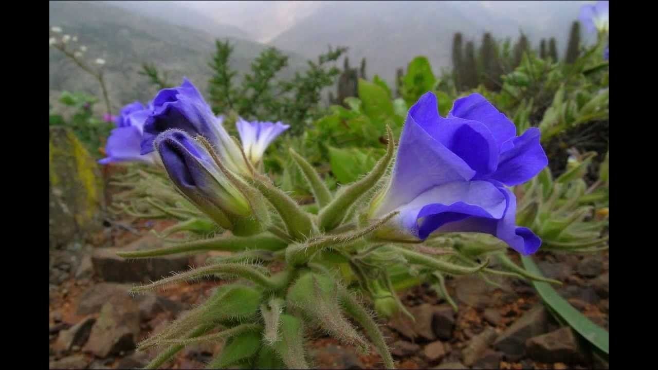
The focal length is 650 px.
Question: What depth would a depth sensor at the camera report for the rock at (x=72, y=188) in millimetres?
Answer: About 529 millimetres.

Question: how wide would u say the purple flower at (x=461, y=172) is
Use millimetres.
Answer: Close to 43 millimetres.

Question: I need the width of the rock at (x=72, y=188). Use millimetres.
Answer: 42 millimetres

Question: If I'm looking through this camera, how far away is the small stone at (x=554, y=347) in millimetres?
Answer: Looks like 282 millimetres.

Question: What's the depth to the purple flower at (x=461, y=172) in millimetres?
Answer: Approximately 154 millimetres.

